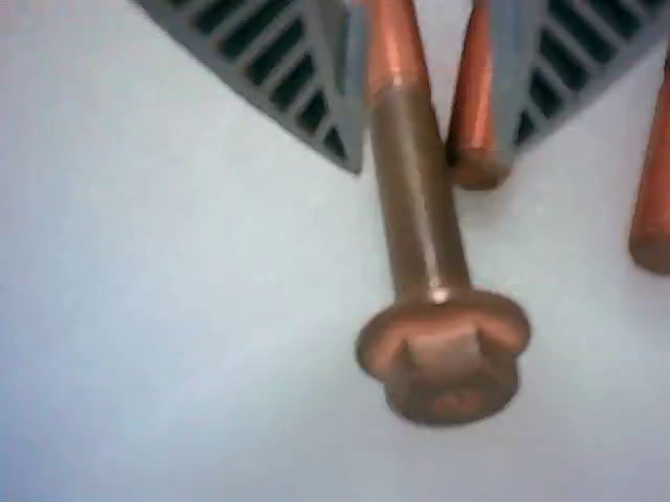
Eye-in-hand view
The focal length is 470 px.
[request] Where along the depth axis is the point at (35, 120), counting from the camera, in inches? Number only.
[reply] 5.0
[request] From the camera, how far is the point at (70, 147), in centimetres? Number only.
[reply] 13.0
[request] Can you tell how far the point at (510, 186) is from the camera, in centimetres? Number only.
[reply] 12.9
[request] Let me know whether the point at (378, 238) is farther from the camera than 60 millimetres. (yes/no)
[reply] Yes
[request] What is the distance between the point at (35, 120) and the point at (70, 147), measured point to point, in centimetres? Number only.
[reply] 1.1
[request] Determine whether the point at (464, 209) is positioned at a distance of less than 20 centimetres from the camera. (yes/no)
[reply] Yes
